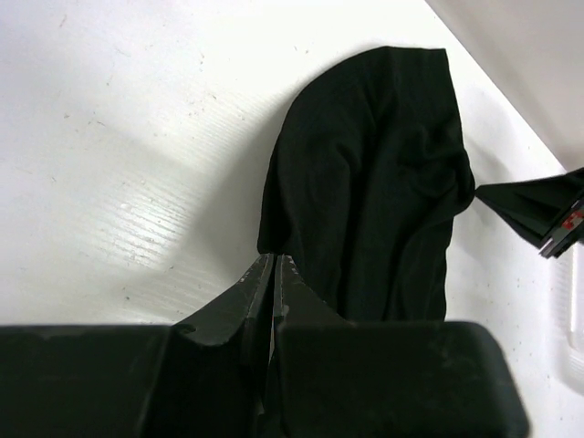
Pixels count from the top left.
* **the spot at (x=350, y=236) camera range (centimeters):** 28.7
* **3D distance between the spot at (x=294, y=173) and the spot at (x=281, y=259) (centimeters):** 13.4
* **point-to-point distance the spot at (x=382, y=179)–the spot at (x=385, y=291) (centimeters):** 9.6
* **the spot at (x=294, y=173) observed depth (centimeters):** 25.9
* **the spot at (x=382, y=179) z-depth (centimeters):** 30.7
